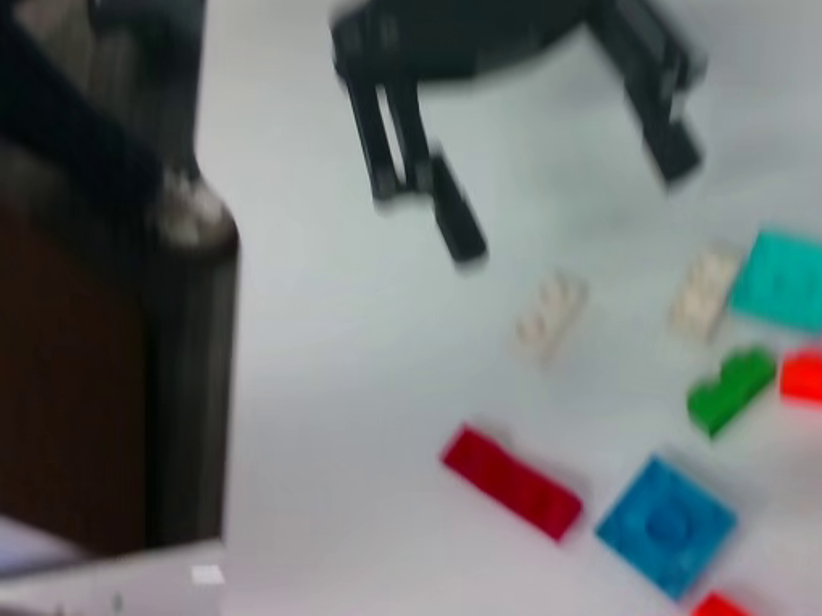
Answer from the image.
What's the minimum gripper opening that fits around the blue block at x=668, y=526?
3.0 cm, roughly.
